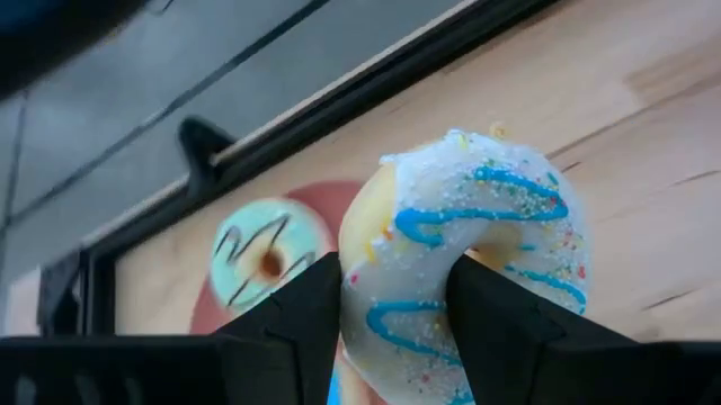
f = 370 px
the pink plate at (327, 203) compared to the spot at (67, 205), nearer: pink plate at (327, 203)
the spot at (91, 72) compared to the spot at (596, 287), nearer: spot at (596, 287)
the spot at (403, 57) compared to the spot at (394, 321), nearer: spot at (394, 321)
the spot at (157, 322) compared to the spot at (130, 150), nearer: spot at (157, 322)
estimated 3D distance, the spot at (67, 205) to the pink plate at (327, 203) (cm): 233.2
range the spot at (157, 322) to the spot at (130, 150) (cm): 188.0
